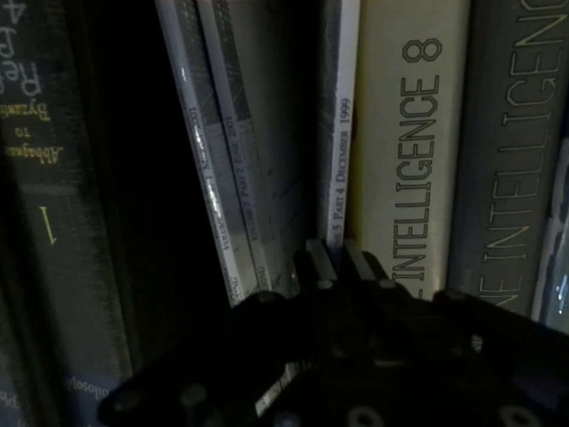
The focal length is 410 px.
Check: the grey book at column 513, row 149 nearer than 11 cm to camera?
no
Out of point column 80, row 144 and the cream book at column 412, row 149, which is closer in? Tell me briefly.
Looks like point column 80, row 144.
Could you work out the distance between the grey book at column 513, row 149 and the cream book at column 412, row 149? Tell me briefly.
Somewhere around 3.9 cm.
Find the depth of point column 16, row 69. Tell me briefly.
About 12.6 cm from the camera.
Point column 61, row 126 is it farther from camera than point column 401, row 252?
no
If I drew a straight line from point column 510, row 187 to point column 61, row 126, how long would it be? Tell me briefly.
Around 17.7 cm, point to point.
Kindly provide the distance between point column 31, row 179 and point column 80, row 144. Answer in a sentence.
I'd say 2.7 cm.
How much distance lies between point column 401, row 252 and point column 26, row 155, point to point? Tell me briefly.
Estimated: 15.9 cm.
